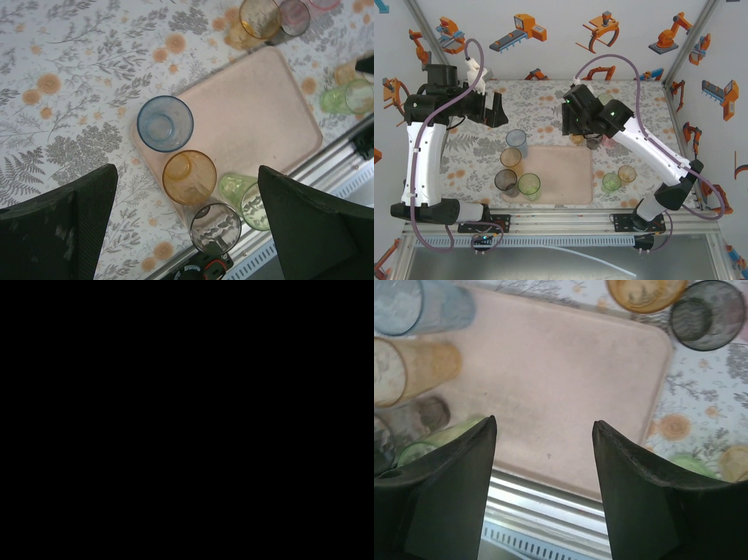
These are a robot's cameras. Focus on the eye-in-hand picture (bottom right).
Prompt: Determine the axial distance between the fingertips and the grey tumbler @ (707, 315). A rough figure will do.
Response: roughly 221 millimeters

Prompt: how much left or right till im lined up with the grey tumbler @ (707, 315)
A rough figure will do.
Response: 207 millimeters right

